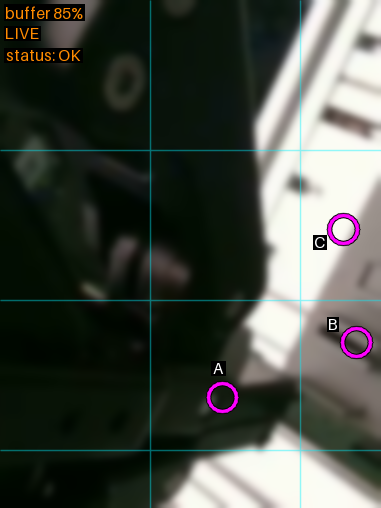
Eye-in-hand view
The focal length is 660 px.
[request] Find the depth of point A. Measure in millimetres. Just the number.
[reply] 125
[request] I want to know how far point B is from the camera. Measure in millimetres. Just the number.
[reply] 303
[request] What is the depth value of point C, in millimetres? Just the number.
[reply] 349
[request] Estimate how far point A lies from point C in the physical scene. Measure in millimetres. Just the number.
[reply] 240
